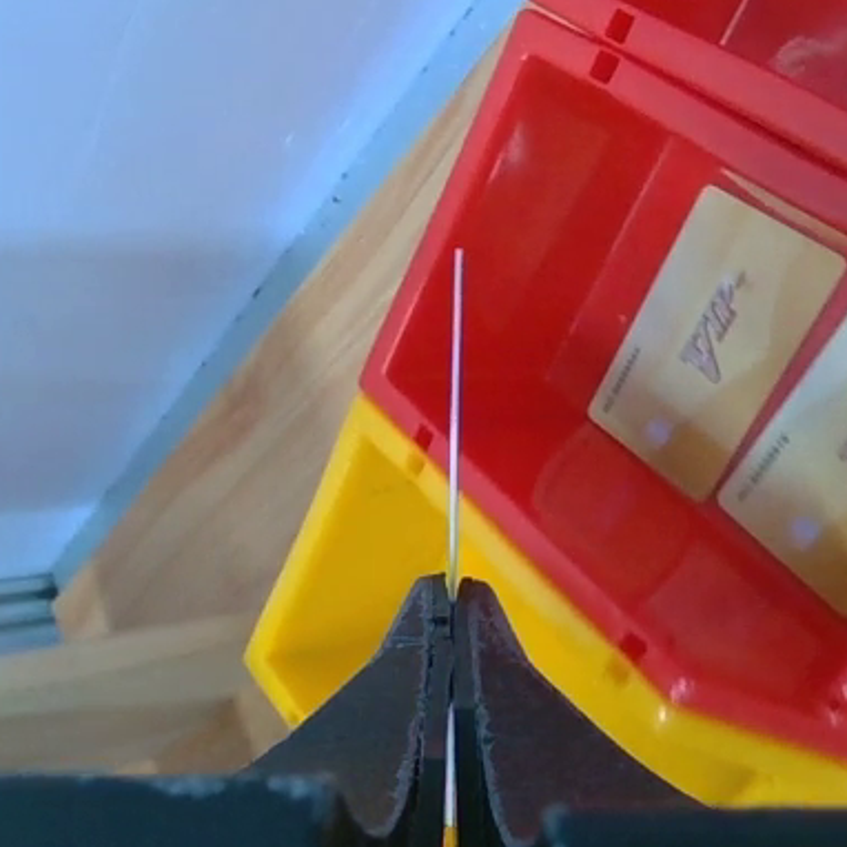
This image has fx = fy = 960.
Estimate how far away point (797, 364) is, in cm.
27.9
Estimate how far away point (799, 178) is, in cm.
20.2
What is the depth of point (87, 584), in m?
0.622
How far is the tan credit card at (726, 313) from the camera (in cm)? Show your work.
Physical span ~ 8.5 cm
Edges: (645, 461), (778, 220)
Span in the image = sqrt((778 - 645)**2 + (461 - 220)**2) = 275 px
Distance from the camera = focal length * physical span / span in the image = 960 * 8.5 / 275 = 29.7 cm
